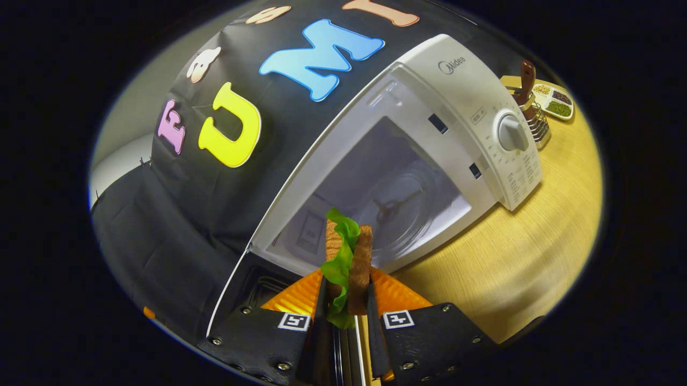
direct distance the sandwich @ 349,257–the spot at pixel 255,244 = 176 mm.
closest to lens, the sandwich @ 349,257 or the spot at pixel 236,163 = The sandwich @ 349,257.
the spot at pixel 463,303 distance from viewpoint = 136 mm.
lens-to-spot at pixel 255,244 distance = 223 mm.
camera-to-spot at pixel 250,109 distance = 444 mm.
farther item, the spot at pixel 233,140 vs the spot at pixel 376,111 = The spot at pixel 233,140.
camera range to the spot at pixel 364,277 = 105 mm.
